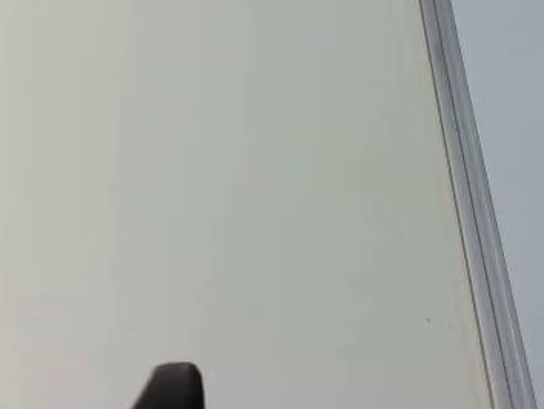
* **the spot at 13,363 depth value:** 43.0 centimeters
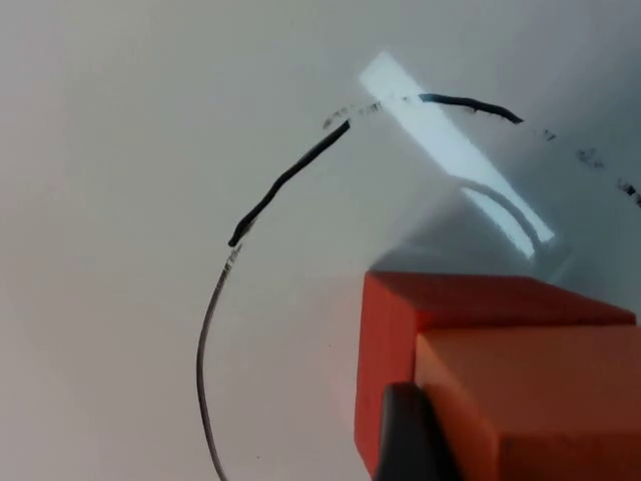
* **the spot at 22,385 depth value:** 16.9 centimeters
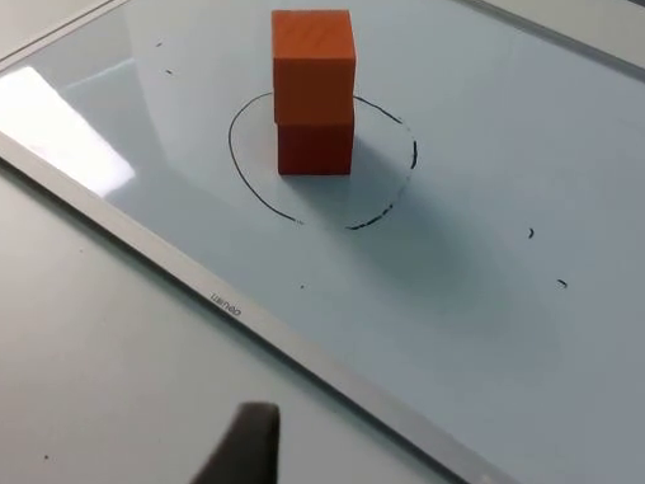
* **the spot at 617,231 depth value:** 51.6 centimeters
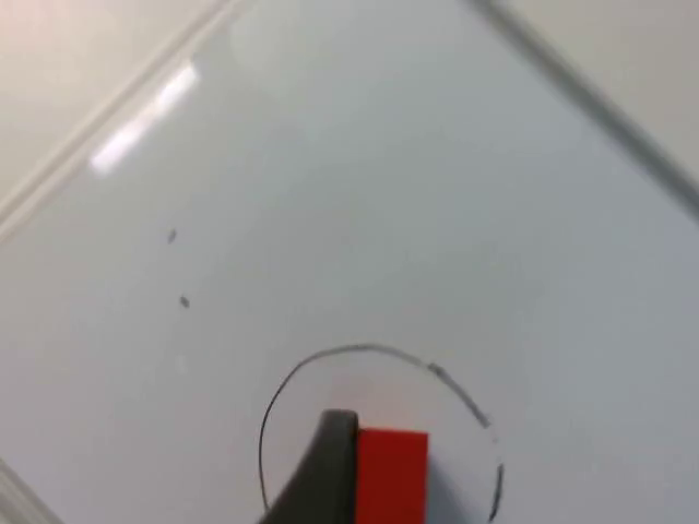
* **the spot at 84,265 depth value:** 38.3 centimeters
